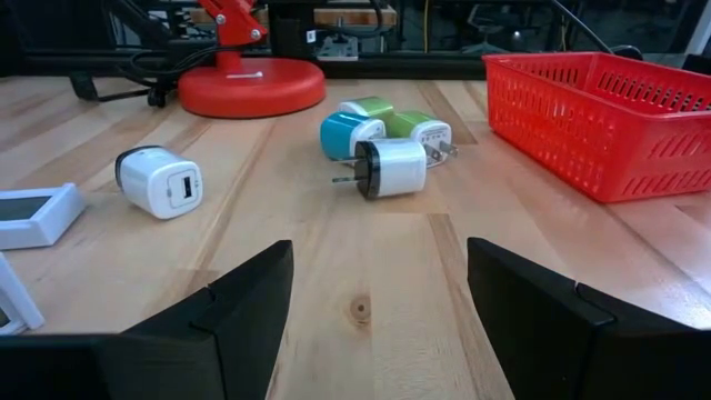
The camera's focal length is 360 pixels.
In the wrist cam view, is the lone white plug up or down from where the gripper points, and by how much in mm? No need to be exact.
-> 1 mm up
